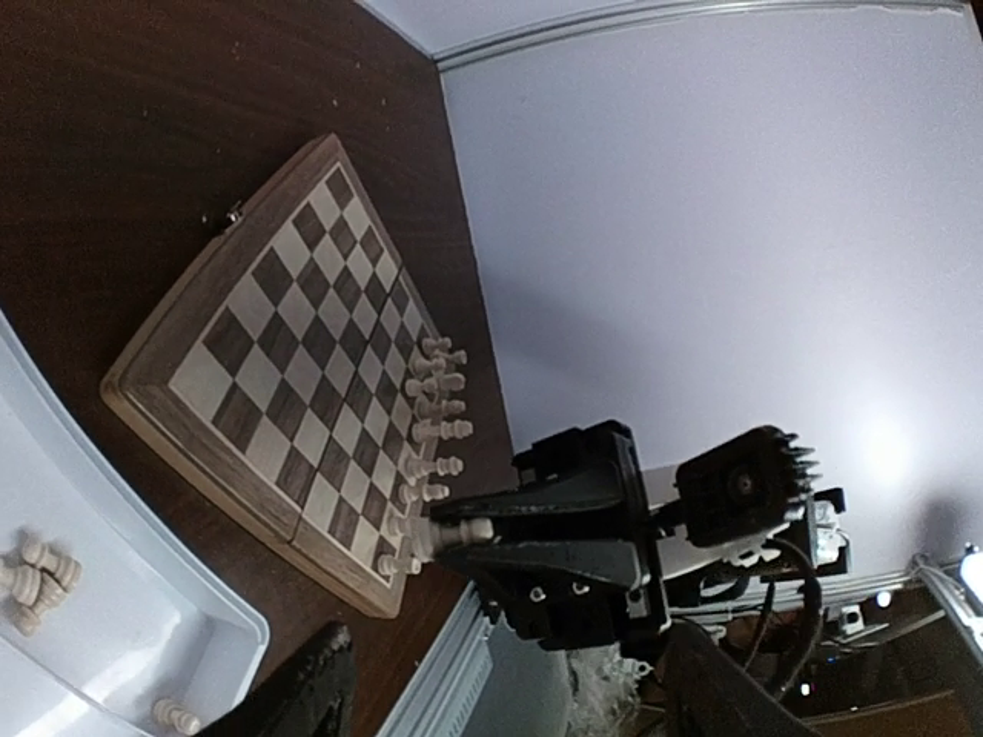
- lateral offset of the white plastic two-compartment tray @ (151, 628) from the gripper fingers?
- left 18.0 cm
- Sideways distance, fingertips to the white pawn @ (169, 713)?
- left 16.8 cm
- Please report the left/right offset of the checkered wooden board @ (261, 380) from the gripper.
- left 14.9 cm
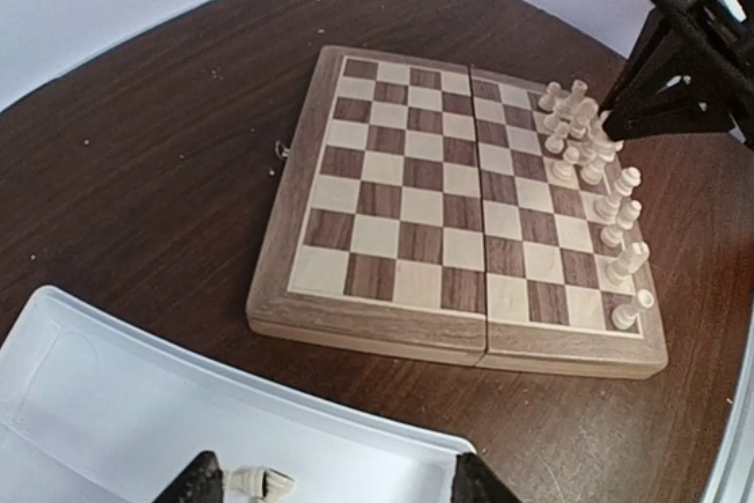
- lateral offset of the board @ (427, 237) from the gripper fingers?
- right 5.8 cm
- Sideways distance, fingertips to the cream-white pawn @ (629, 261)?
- right 19.5 cm
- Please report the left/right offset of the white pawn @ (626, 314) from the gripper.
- right 19.1 cm
